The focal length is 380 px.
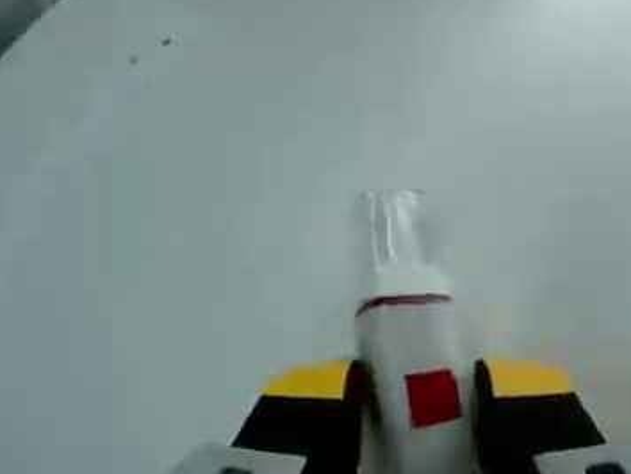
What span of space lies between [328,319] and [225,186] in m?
0.085

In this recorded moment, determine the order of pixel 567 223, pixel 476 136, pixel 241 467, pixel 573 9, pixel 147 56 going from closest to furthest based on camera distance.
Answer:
pixel 241 467
pixel 567 223
pixel 476 136
pixel 573 9
pixel 147 56

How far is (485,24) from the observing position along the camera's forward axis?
0.203 metres

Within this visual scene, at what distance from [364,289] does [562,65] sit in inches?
7.03

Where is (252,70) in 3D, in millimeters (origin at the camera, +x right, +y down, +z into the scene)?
(-44, -103, 223)

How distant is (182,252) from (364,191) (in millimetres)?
90

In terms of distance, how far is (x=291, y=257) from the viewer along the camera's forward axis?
0.520 ft

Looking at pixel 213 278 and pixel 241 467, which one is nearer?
pixel 241 467

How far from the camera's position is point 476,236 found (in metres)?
0.143

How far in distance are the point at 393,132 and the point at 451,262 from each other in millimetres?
72

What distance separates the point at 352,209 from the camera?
16.2 centimetres

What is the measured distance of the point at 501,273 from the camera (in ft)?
0.440

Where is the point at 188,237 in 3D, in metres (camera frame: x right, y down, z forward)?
(-0.062, 0.001, 0.175)

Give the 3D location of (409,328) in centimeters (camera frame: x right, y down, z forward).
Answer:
(2.7, 2.7, 10.7)

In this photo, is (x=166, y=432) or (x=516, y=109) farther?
(x=516, y=109)

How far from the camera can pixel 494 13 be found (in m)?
0.208

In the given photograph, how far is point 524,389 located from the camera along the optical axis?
0.254ft

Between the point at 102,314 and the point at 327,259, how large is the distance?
0.120m

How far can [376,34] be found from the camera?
216 mm

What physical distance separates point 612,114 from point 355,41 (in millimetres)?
163

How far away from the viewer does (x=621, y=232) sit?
0.413ft

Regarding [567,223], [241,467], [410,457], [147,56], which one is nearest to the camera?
[241,467]

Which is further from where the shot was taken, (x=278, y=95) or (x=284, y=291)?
(x=278, y=95)
